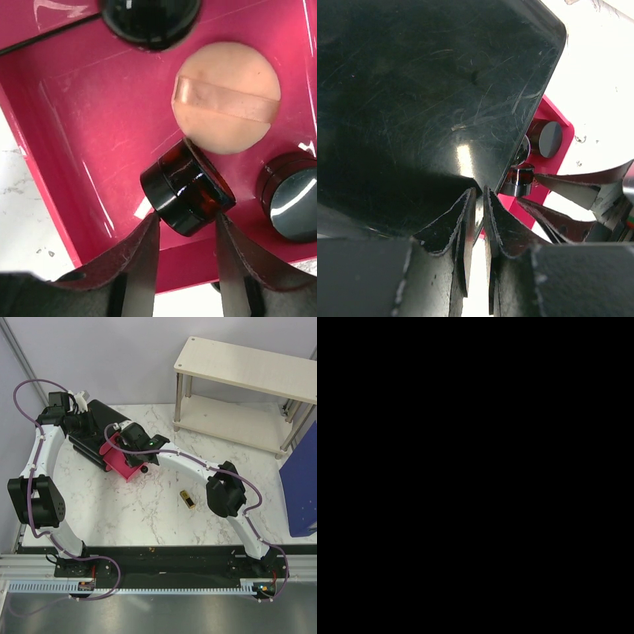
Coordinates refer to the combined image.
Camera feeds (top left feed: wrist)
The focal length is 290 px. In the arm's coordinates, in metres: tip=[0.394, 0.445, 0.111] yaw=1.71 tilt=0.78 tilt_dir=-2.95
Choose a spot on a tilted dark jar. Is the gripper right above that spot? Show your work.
Tilted dark jar: pixel (187, 186)
Spot straight below the gripper: (187, 220)
Gap right in the image ≈ 0.001 m
Gap up in the image ≈ 0.018 m
Image right, in the arm's axes = (cos(yaw), sin(yaw)) = (cos(1.71), sin(1.71)) = (-0.139, 0.990)
Image up, in the arm's axes = (-sin(yaw), cos(yaw)) = (-0.990, -0.139)
Move = gap right × image right + gap up × image up = 0.001 × (-0.139, 0.990) + 0.018 × (-0.990, -0.139) = (-0.018, -0.002) m
Target = tip + move = (0.394, 0.445) + (-0.018, -0.002) = (0.376, 0.443) m
Distance to move = √((-0.018)² + (-0.002)²) = 0.018 m
Lined up (within 0.02 m)? 0.018 < 0.02, so yes
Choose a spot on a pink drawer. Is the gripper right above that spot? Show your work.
Pink drawer: pixel (50, 112)
Spot straight below the gripper: (187, 220)
Gap right in the image ≈ -0.076 m
Gap up in the image ≈ 0.058 m
Image right, in the arm's axes = (cos(yaw), sin(yaw)) = (cos(1.71), sin(1.71)) = (-0.139, 0.990)
Image up, in the arm's axes = (-sin(yaw), cos(yaw)) = (-0.990, -0.139)
Move = gap right × image right + gap up × image up = -0.076 × (-0.139, 0.990) + 0.058 × (-0.990, -0.139) = (-0.047, -0.083) m
Target = tip + move = (0.394, 0.445) + (-0.047, -0.083) = (0.347, 0.362) m
Distance to move = √((-0.047)² + (-0.083)²) = 0.095 m
Lined up (within 0.02 m)? 0.095 ≥ 0.02, so no
